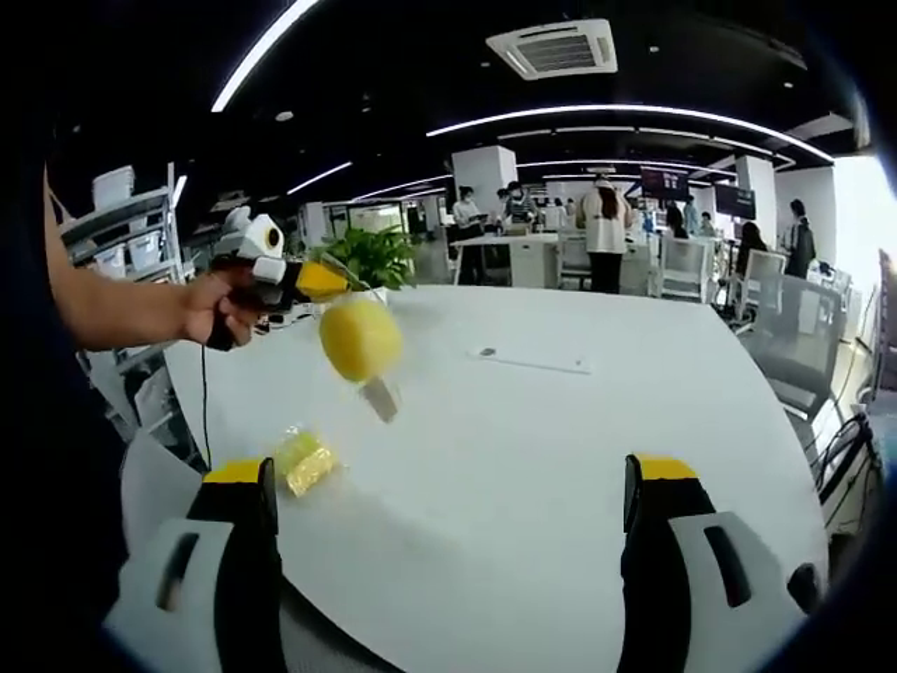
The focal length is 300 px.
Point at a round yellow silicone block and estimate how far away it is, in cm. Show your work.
Location: (359, 332)
Opposite edges: (343, 303), (379, 374)
Size in pixels = sqrt((379 - 343)^2 + (374 - 303)^2) = 80 px
Real size ≈ 7.3 cm
Depth = focal length * real size / size in pixels = 300 * 7.3 / 80 = 27.4 cm
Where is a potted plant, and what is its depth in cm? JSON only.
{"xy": [379, 258], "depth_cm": 84.8}
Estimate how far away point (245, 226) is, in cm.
25.6
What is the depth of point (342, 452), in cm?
41.5
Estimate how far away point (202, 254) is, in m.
4.377
